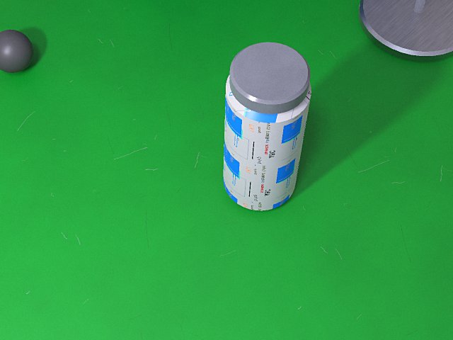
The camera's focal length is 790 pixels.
Any idea how wide the jar seen at [265, 124] is? 5.9 cm
Depth of the ball seen at [15, 51] from the viewer? 71.4 cm
How far off is the ball seen at [15, 51] from the jar seen at [265, 124]? 27.9 cm
